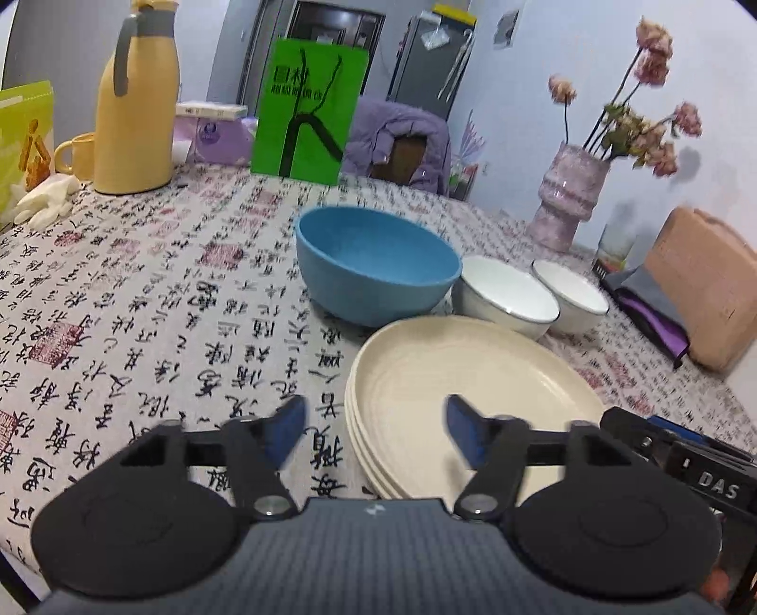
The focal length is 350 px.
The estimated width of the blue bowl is 12.4 centimetres.
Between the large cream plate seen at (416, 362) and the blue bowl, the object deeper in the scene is the blue bowl.
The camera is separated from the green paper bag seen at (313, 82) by 53.9 centimetres.
